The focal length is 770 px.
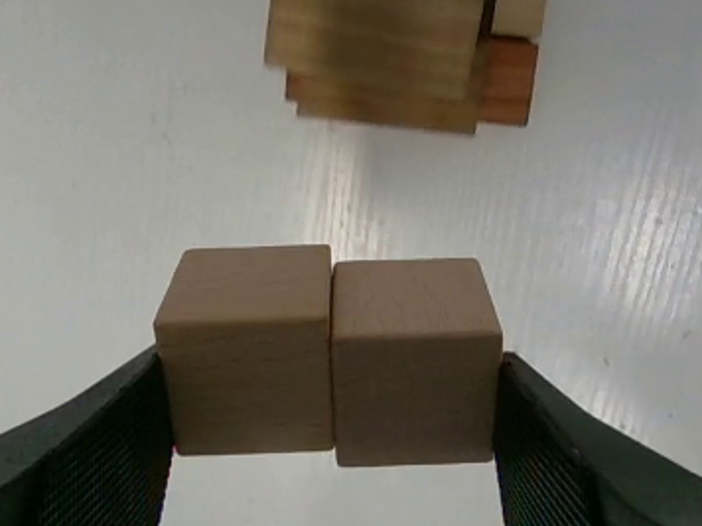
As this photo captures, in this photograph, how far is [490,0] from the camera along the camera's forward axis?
9.32 inches

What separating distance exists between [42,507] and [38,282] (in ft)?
0.87

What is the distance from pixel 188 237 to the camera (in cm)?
31.9

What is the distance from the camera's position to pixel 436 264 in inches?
5.93

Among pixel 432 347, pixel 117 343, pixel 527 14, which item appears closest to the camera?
pixel 432 347

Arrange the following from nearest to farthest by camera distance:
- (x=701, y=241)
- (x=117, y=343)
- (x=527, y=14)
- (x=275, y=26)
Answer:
(x=275, y=26), (x=527, y=14), (x=701, y=241), (x=117, y=343)

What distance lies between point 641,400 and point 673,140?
0.347 feet

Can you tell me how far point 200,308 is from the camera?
0.13 m

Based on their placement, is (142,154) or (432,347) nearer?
(432,347)

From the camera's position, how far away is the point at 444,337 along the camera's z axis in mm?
131

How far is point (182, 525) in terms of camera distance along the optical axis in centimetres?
35.6

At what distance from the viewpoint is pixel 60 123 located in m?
0.31

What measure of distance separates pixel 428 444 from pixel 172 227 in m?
0.20

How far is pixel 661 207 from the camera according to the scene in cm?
29.1

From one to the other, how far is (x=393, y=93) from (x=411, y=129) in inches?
2.96

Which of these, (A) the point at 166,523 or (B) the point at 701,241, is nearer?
(B) the point at 701,241

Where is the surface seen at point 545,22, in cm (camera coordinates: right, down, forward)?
(7.0, -8.7, 27.9)

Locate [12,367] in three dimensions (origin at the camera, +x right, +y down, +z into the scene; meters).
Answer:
(-0.151, 0.047, 0.346)

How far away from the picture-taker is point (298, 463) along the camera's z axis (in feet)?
1.12

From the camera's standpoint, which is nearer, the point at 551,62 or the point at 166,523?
the point at 551,62

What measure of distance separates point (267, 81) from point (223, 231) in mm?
63

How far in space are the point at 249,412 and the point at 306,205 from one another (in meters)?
0.18

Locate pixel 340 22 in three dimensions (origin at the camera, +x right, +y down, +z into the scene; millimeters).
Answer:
(-3, -67, 216)
